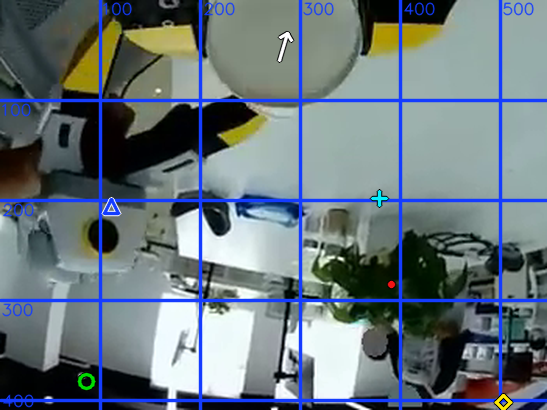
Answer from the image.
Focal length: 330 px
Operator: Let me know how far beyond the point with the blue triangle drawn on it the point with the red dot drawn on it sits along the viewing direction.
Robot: around 47.7 cm
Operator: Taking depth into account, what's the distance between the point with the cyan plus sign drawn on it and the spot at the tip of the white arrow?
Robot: around 66.9 cm
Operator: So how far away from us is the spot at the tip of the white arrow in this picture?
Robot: around 9.1 cm
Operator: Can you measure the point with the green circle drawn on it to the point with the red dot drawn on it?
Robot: around 534.8 cm
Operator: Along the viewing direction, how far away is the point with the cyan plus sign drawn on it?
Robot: around 71.7 cm
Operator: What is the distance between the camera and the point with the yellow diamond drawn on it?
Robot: around 388.1 cm
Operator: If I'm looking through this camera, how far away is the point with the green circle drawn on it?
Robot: around 405.1 cm
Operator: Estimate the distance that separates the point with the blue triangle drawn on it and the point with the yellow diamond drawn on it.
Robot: around 647.6 cm
